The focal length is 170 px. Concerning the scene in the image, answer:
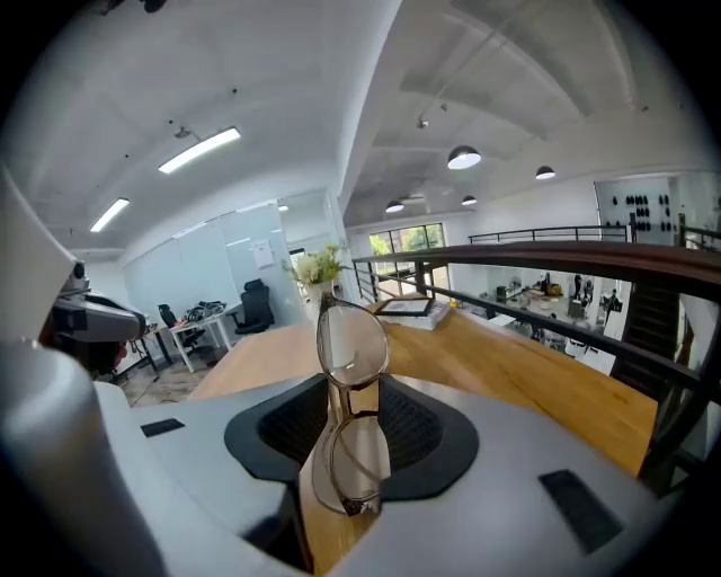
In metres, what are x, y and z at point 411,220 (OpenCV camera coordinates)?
(1.897, -2.491, 5.954)

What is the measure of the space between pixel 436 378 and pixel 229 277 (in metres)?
3.39

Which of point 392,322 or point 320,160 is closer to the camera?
point 392,322

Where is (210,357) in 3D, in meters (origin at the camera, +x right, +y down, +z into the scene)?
(-2.547, 1.195, 2.201)

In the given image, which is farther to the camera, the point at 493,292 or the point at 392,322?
the point at 493,292

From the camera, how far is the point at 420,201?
4894mm

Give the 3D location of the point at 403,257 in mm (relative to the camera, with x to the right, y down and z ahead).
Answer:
(319, -220, 1227)

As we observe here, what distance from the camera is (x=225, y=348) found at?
98.14 inches

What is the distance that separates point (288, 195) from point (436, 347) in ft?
10.21

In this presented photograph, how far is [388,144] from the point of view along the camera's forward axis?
10.085 feet

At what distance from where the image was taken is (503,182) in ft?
13.76

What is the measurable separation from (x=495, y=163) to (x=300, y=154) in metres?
5.93

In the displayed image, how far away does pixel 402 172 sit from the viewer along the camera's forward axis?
4496mm

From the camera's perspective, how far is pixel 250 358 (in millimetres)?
598

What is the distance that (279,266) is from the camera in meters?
2.82

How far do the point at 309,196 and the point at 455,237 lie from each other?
6.46 metres

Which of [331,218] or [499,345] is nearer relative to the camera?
[499,345]

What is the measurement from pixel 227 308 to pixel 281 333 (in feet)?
6.90

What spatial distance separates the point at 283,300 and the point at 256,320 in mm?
647

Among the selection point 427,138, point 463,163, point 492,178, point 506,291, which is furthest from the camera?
point 506,291

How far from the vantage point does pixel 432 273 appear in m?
7.05

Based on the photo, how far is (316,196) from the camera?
282.6cm

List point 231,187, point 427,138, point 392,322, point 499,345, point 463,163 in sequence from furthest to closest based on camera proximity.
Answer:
1. point 427,138
2. point 231,187
3. point 463,163
4. point 392,322
5. point 499,345
